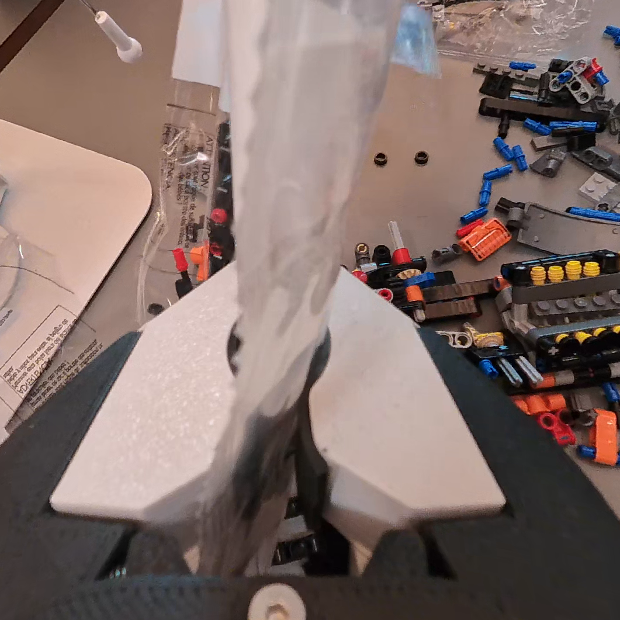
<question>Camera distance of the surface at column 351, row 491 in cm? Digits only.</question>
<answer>6.9</answer>
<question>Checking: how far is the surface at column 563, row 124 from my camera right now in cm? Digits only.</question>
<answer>28.1</answer>
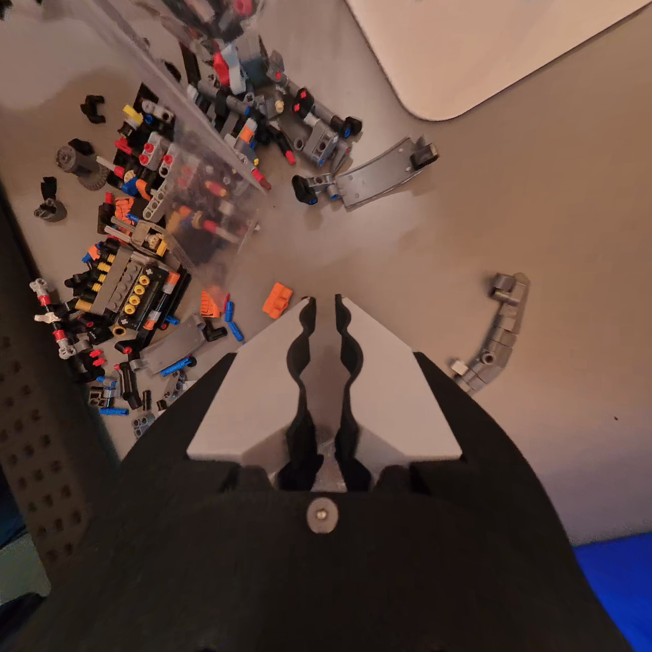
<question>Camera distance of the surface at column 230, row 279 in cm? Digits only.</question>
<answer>21.3</answer>
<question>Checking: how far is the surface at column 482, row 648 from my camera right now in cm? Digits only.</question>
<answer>3.7</answer>
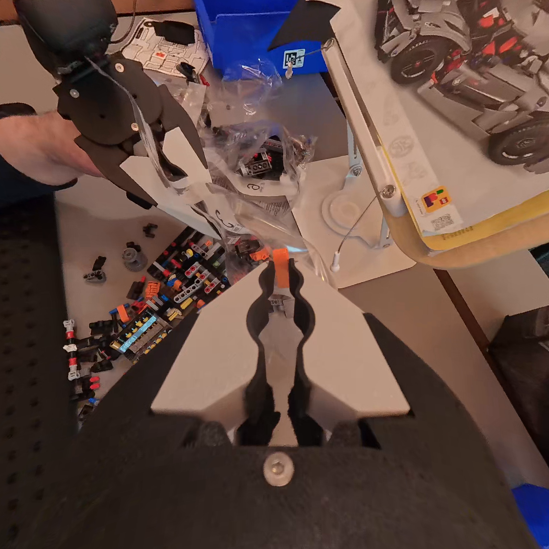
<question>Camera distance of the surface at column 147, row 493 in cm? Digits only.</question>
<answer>4.5</answer>
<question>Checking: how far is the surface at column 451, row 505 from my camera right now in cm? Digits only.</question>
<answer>4.2</answer>
